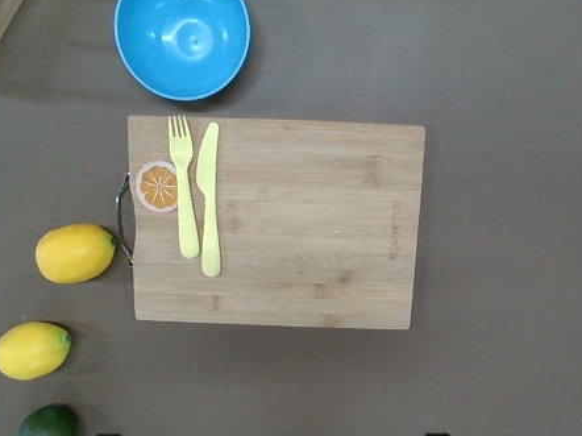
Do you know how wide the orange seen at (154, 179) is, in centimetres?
Around 4.7 cm across.

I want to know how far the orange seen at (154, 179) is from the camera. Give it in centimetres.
That's 57.3 cm.

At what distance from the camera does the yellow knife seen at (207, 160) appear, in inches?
The camera is 22.3 in from the yellow knife seen at (207, 160).

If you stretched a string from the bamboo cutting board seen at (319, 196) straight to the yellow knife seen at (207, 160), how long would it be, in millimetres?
About 131 mm.

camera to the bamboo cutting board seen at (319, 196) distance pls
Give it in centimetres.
Looks like 57.9 cm.

